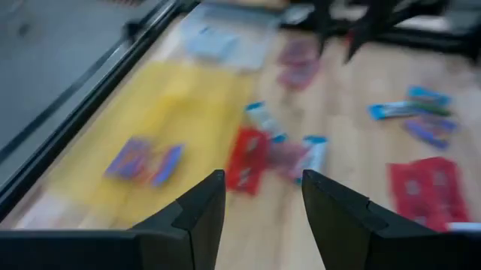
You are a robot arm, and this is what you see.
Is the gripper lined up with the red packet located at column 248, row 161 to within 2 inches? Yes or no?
no
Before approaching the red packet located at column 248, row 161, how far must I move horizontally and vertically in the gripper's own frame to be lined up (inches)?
left 0.1 inches / down 4.0 inches
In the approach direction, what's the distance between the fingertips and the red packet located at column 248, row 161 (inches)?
9.0 inches
